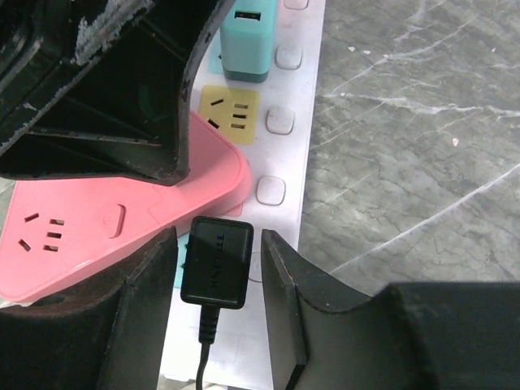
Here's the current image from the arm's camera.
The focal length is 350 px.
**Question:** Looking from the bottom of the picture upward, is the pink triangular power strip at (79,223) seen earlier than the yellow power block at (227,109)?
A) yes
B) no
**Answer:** A) yes

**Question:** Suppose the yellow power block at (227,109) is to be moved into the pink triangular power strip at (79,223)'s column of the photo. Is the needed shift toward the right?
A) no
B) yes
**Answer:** A) no

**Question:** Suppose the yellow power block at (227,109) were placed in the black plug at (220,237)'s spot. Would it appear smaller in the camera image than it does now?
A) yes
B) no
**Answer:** B) no

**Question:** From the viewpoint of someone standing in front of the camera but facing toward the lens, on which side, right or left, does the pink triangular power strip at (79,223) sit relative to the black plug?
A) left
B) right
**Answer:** B) right

